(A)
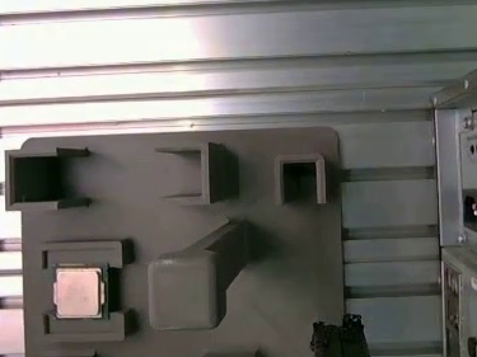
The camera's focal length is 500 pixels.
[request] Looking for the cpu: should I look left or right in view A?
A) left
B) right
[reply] A) left
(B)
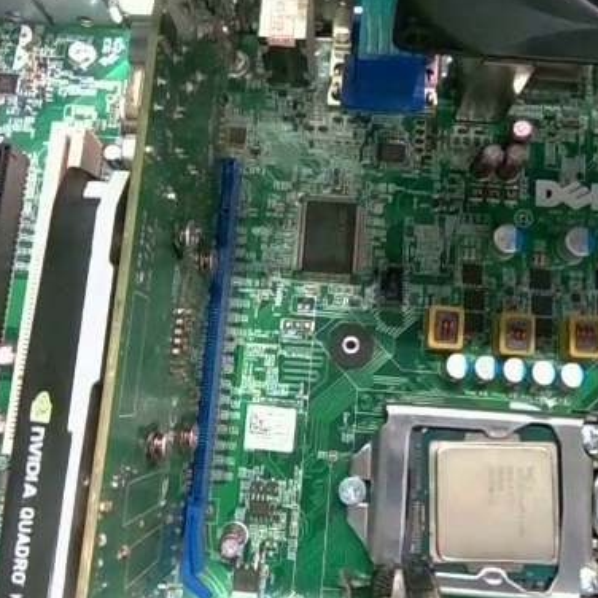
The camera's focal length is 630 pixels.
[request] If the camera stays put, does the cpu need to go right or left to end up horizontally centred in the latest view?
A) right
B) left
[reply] B) left
